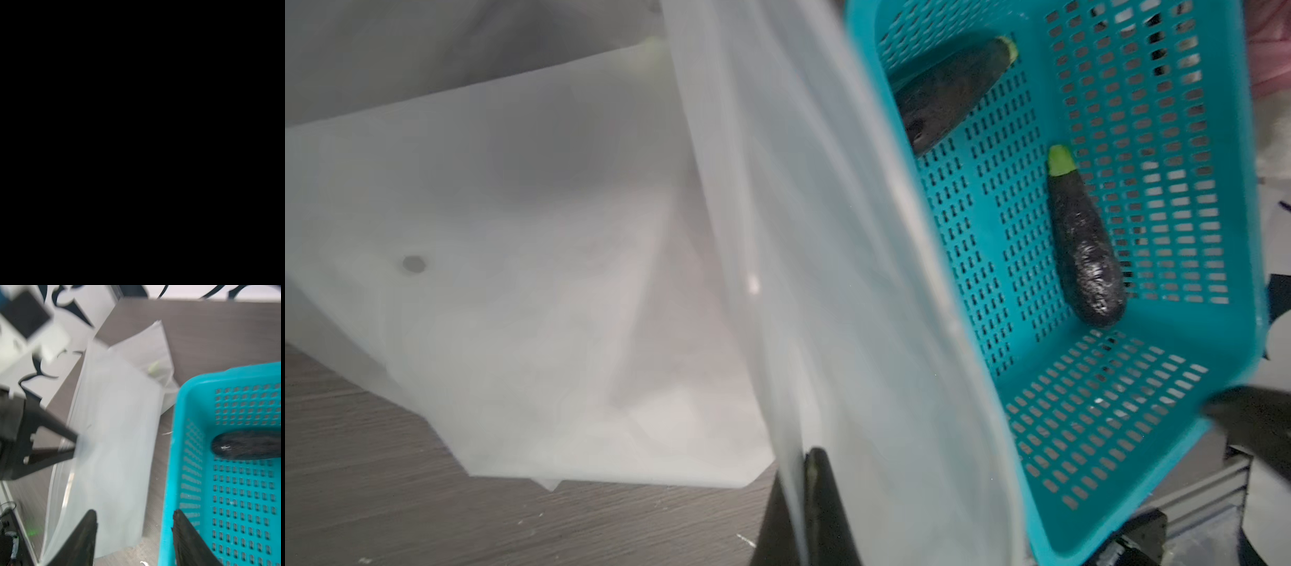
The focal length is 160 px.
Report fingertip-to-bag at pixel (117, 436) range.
0.132 metres
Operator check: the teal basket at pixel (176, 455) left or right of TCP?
right
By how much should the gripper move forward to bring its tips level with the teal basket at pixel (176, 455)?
0.091 metres
